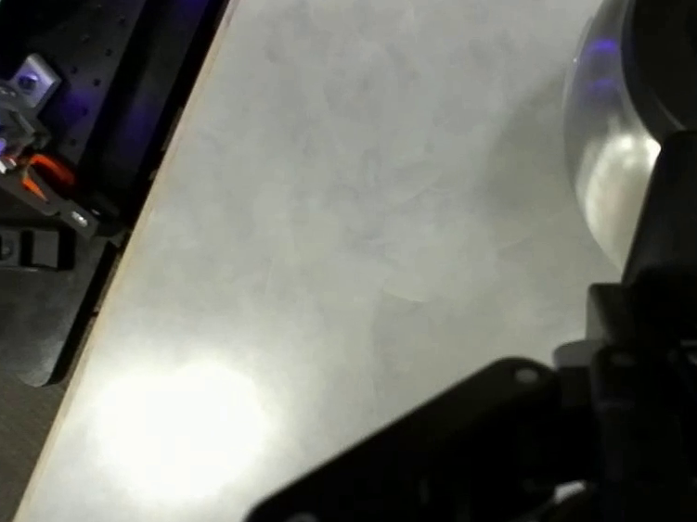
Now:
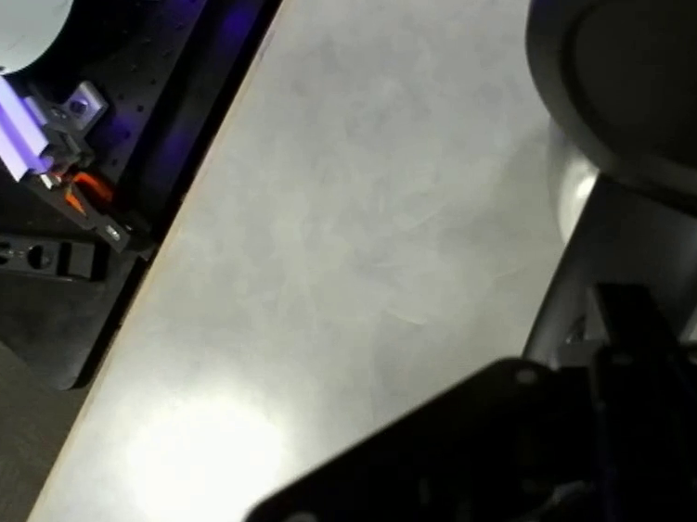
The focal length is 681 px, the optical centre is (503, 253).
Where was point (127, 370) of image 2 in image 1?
[107, 363]
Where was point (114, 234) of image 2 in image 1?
[80, 219]
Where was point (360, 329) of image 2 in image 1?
[356, 310]
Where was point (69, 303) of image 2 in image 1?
[36, 295]
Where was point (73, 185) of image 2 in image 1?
[30, 169]
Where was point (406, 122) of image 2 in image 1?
[392, 88]
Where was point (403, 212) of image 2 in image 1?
[394, 185]
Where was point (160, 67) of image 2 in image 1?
[115, 36]
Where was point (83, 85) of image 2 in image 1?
[30, 59]
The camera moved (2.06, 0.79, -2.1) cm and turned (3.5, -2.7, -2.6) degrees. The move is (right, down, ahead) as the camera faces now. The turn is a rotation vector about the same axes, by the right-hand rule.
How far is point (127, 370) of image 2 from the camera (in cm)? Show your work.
Same point in image 1: (107, 363)
Lens distortion: small
Without the rotation = (107, 363) rotated by (-3.5, 2.7, 2.6) degrees = (139, 386)
Disparity in y = 386 - 370 = 16 px
Pixels from centre = 386 - 253 = 133 px
Depth = (focal length × move down - pixels from centre × move ahead) / disparity = (681 × 0.79 - 133 × (-2.1)) / 16 = (537.99 - (-279.3)) / 16 = 817.29 / 16 = 51.1 cm
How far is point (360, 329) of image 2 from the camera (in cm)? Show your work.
Same point in image 1: (356, 310)
Lens distortion: small
Without the rotation = (356, 310) rotated by (-3.5, 2.7, 2.6) degrees = (385, 345)
Disparity in x = 385 - 360 = 25 px
Pixels from centre = 385 - 503 = -118 px
Depth = (focal length × move right - pixels from centre × move ahead) / disparity = (681 × 2.06 - (-118) × (-2.1)) / 25 = (1402.86 - 247.8) / 25 = 1155.06 / 25 = 46.2 cm
